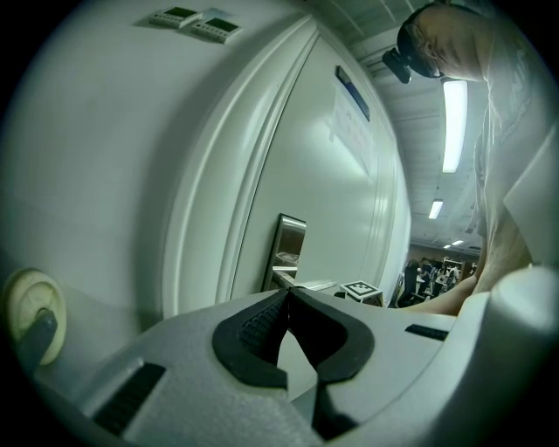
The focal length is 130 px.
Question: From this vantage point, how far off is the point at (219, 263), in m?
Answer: around 0.187 metres

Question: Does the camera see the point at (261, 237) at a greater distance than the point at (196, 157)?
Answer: yes

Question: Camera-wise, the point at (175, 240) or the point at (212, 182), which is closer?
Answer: the point at (175, 240)

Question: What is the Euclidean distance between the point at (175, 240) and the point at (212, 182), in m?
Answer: around 0.086 metres

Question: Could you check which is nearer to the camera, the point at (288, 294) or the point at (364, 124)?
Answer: the point at (288, 294)

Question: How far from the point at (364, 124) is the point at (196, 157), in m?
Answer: around 0.678 metres

